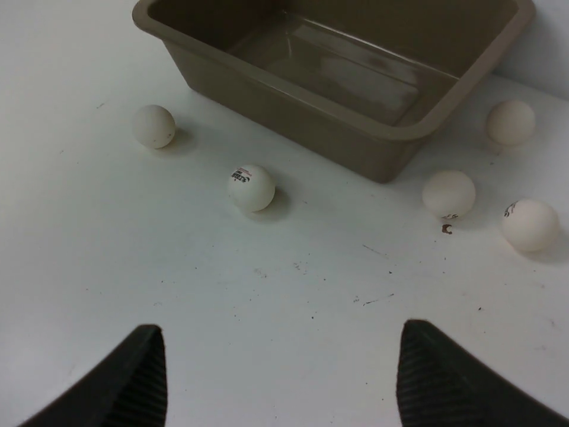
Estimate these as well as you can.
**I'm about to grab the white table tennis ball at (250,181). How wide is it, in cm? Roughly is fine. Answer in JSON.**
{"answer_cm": 4}

